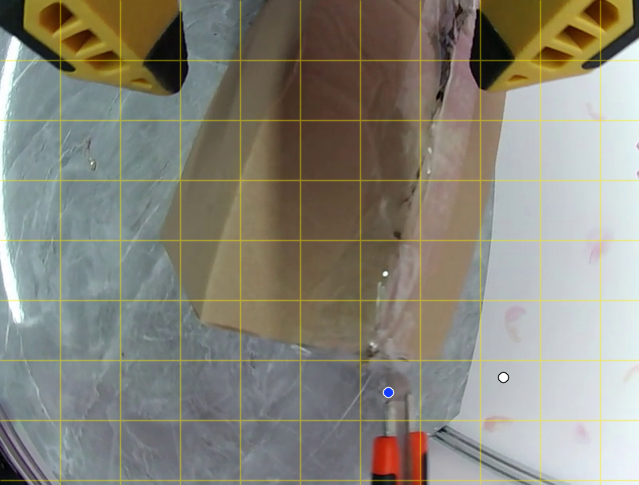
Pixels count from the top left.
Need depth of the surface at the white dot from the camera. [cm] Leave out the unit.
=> 52.1
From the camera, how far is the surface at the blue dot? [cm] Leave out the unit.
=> 14.9
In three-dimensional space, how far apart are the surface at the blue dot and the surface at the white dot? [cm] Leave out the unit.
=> 51.5
